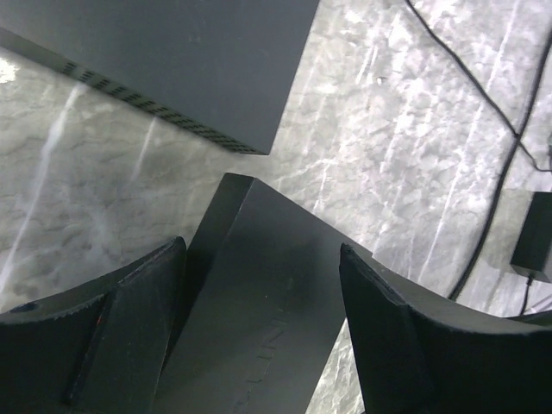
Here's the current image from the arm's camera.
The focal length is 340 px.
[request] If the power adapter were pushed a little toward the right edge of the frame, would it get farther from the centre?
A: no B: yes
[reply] B
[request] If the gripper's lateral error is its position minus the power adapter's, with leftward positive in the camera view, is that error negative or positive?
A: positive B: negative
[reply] A
